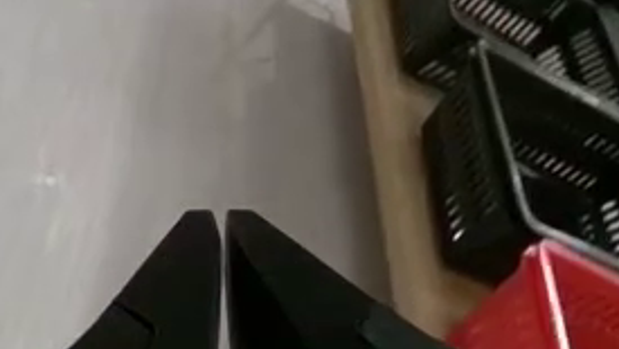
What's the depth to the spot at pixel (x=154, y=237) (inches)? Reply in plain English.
The camera is separated from the spot at pixel (x=154, y=237) by 13.0 inches.
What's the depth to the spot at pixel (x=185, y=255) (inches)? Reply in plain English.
The camera is separated from the spot at pixel (x=185, y=255) by 3.5 inches.
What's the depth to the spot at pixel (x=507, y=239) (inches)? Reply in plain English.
The camera is separated from the spot at pixel (x=507, y=239) by 13.2 inches.
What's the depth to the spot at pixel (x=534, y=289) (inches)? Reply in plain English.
The camera is separated from the spot at pixel (x=534, y=289) by 12.1 inches.
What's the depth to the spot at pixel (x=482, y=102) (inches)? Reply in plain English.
The camera is separated from the spot at pixel (x=482, y=102) by 14.5 inches.
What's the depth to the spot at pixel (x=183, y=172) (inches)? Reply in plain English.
The camera is separated from the spot at pixel (x=183, y=172) by 14.2 inches.
